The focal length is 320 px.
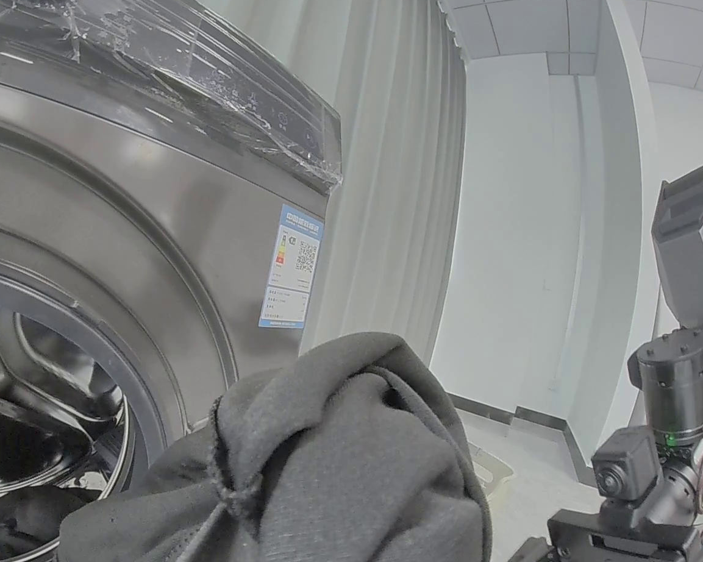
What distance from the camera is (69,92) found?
0.361 feet

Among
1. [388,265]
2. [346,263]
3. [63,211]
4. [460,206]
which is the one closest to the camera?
[63,211]

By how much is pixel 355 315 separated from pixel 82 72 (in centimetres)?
119.6

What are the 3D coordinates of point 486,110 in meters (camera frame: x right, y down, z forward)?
(1.194, -1.438, 2.509)

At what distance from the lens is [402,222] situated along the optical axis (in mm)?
1549

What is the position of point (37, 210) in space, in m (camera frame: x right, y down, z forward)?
(-0.163, -0.041, 0.114)

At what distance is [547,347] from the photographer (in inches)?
86.71

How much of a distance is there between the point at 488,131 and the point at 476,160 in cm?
28.8

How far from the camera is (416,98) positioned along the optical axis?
1577 mm

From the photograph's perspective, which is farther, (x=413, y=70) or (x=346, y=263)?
(x=413, y=70)

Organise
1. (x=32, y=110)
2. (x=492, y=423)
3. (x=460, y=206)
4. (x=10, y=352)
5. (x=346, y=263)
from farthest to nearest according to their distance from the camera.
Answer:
(x=460, y=206)
(x=492, y=423)
(x=346, y=263)
(x=10, y=352)
(x=32, y=110)

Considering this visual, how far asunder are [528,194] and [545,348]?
1141 millimetres

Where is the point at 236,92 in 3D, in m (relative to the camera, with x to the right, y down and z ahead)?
(-0.077, -0.139, 0.201)

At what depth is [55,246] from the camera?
12.6 centimetres

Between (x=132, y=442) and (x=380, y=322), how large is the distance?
1.32 meters

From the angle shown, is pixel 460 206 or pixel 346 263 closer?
pixel 346 263

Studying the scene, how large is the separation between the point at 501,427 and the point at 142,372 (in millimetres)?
2422

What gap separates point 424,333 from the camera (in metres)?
2.16

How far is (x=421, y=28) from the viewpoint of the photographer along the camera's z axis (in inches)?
63.98

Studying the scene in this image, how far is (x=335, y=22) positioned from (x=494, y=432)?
2.32 m

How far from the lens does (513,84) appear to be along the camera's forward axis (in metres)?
2.43

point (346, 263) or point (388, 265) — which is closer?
point (346, 263)

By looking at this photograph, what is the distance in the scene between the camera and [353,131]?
109.3cm
